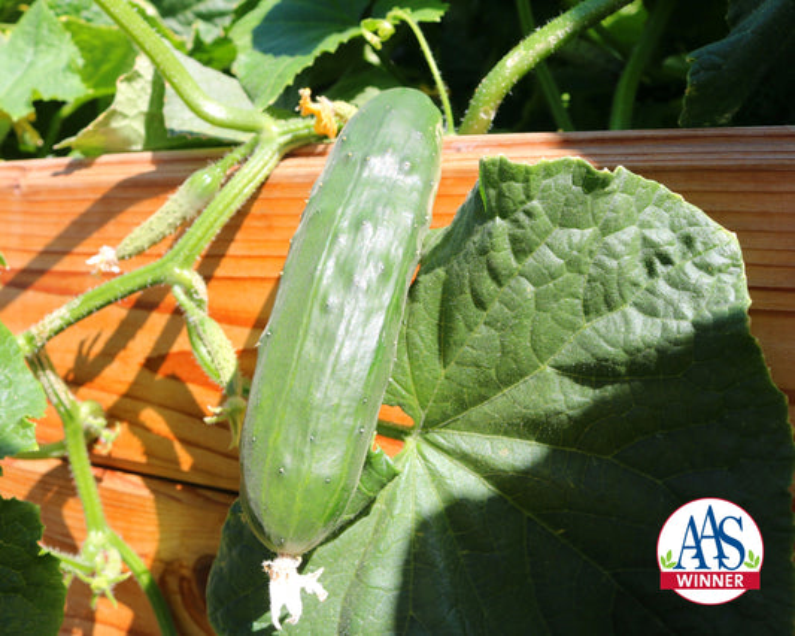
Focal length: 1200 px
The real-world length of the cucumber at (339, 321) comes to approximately seventeen centimetres.
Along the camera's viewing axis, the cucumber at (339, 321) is thirty-seven centimetres out.
